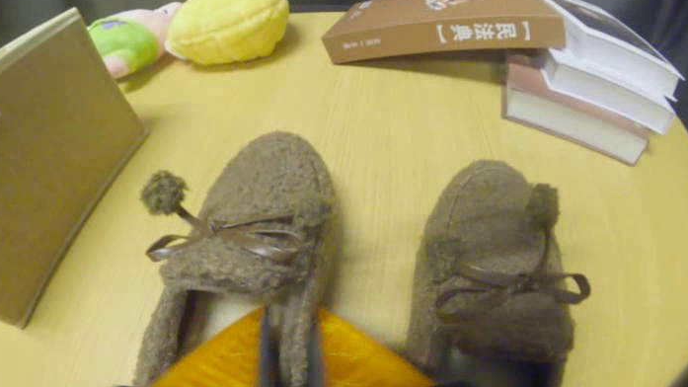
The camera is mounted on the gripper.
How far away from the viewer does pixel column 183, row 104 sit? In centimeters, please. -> About 33.5 centimeters.
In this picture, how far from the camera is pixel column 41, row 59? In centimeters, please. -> About 14.0 centimeters.
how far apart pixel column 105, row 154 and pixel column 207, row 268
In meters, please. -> About 0.216 meters.
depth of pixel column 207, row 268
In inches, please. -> About 4.9 inches.
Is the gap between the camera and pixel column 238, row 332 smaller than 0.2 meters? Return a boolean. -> True
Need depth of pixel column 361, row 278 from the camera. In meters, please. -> About 0.205 meters.
